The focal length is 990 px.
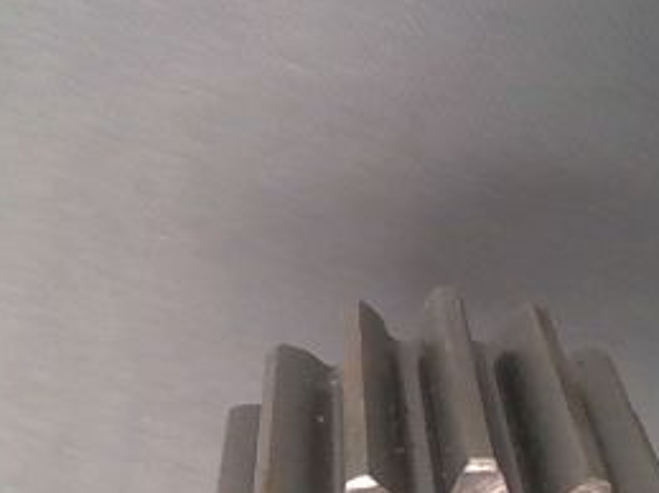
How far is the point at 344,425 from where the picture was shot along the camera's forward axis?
0.08 meters

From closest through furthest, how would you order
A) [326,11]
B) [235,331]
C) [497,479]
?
[497,479]
[326,11]
[235,331]

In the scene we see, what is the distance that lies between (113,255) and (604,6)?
8.1 cm

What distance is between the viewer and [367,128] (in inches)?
5.62

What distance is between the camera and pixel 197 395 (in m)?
0.17

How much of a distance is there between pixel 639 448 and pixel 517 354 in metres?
0.01

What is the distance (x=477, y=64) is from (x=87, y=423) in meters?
0.09

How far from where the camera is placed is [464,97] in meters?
0.14

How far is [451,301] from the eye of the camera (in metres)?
0.09

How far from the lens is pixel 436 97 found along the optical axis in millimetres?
140

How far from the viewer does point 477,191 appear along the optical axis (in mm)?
146

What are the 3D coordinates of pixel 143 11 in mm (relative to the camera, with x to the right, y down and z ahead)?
(-25, -32, 137)

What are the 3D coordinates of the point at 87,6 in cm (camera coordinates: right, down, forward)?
(-3.3, -3.2, 13.7)

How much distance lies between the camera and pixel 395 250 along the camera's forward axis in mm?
151

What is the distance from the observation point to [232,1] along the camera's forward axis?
0.446ft

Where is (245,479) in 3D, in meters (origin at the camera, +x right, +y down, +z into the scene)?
(-0.007, 0.020, 0.083)

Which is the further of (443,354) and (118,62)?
(118,62)

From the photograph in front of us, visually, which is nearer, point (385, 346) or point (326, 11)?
point (385, 346)

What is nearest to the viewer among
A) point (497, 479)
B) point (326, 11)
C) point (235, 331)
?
point (497, 479)

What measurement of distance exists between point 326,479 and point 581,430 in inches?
0.81

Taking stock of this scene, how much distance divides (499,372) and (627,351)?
0.253 ft

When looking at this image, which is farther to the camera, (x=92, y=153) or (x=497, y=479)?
(x=92, y=153)
